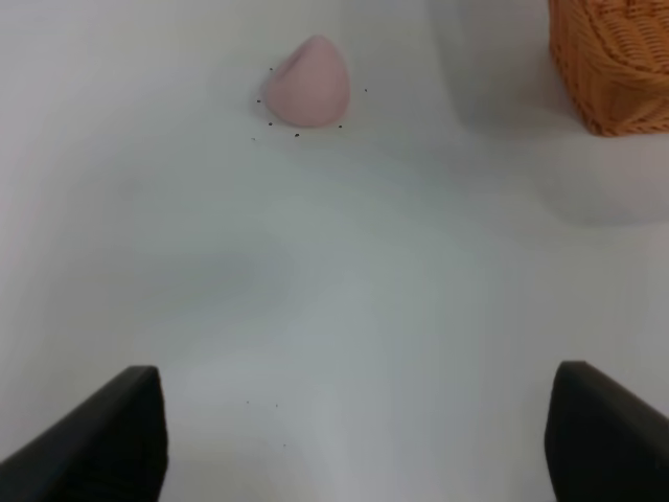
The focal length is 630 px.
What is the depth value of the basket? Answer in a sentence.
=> From the viewpoint of this photo, the basket is 38.6 cm away.
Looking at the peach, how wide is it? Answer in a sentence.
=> The peach has a width of 6.5 cm.
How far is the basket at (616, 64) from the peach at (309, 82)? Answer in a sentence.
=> The segment joining the basket and the peach has a length of 19.9 cm.
